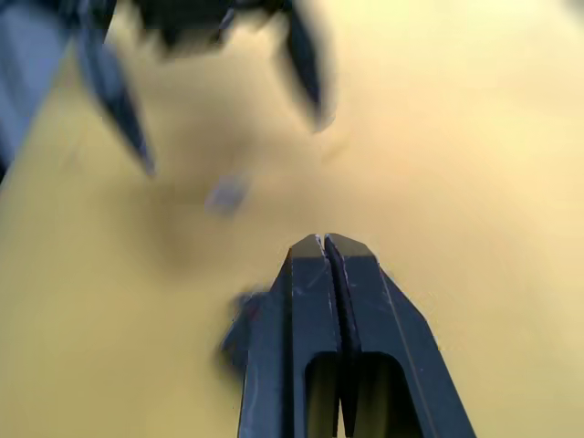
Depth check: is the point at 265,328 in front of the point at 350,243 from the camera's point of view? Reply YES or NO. YES
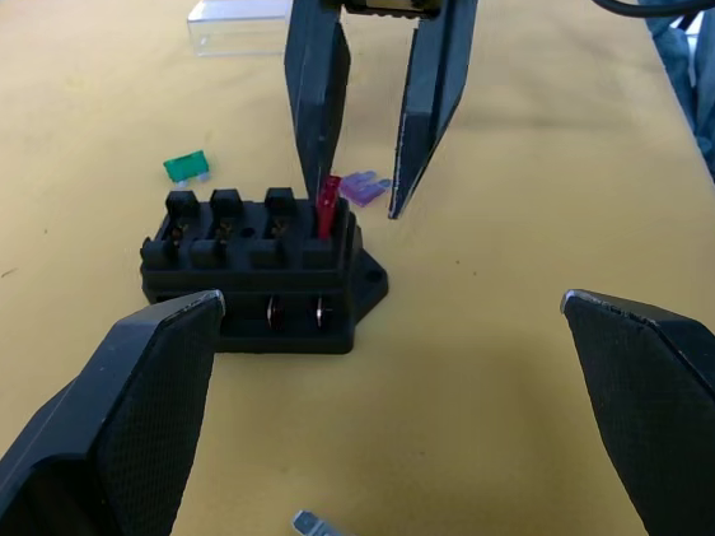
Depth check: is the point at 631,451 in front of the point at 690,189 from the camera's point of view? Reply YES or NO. YES
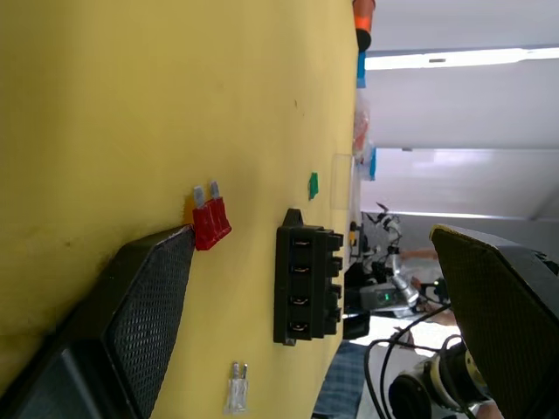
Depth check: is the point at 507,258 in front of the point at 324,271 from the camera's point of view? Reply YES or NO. YES
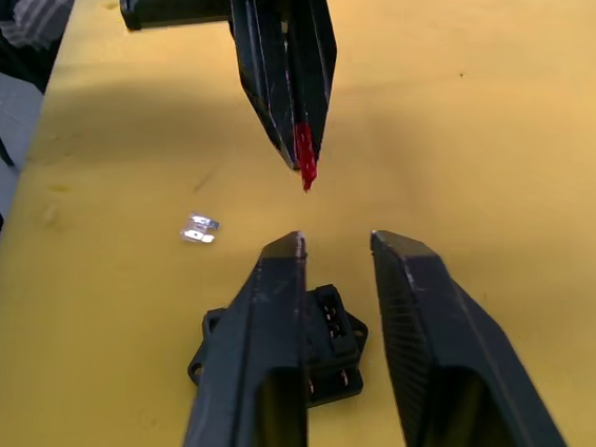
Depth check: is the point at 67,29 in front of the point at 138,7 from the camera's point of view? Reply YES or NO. NO
